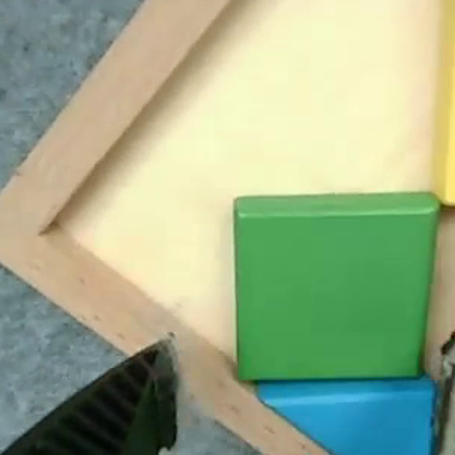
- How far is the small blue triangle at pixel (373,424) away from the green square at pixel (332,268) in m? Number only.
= 0.036
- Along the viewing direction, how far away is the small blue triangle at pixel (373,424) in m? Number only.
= 0.136
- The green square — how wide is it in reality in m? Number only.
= 0.035
